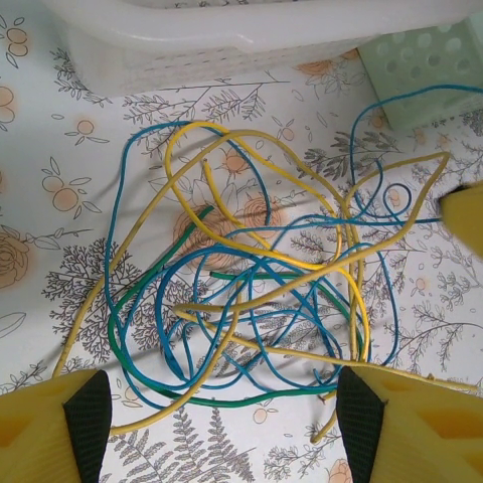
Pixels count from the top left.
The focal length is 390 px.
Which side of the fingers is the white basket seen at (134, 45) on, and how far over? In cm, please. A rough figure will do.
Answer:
left 3 cm
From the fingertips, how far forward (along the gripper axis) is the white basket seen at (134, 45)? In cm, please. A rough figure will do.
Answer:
6 cm
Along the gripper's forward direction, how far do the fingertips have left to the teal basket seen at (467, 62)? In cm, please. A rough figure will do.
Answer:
20 cm
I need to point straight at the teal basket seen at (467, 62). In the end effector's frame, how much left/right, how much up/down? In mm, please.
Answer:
right 154 mm / up 67 mm
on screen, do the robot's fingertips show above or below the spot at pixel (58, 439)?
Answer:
above
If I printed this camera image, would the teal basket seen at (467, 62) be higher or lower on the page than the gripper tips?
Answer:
higher
